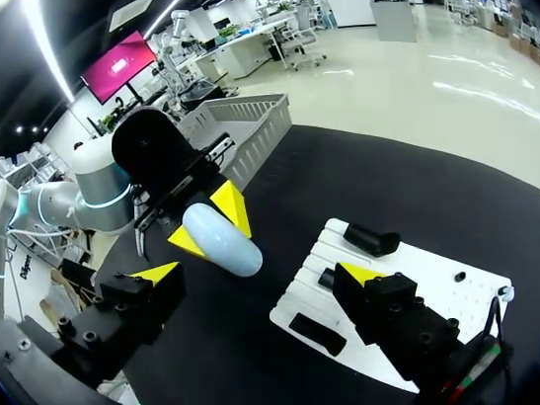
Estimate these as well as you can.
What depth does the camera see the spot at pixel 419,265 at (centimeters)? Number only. 19.2
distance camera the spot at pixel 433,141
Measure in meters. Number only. 1.098
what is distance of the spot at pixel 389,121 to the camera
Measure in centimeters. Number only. 136.4
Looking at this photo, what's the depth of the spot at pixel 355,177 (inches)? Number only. 12.0
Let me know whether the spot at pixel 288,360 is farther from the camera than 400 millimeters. Nope
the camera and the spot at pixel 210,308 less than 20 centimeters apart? Nope
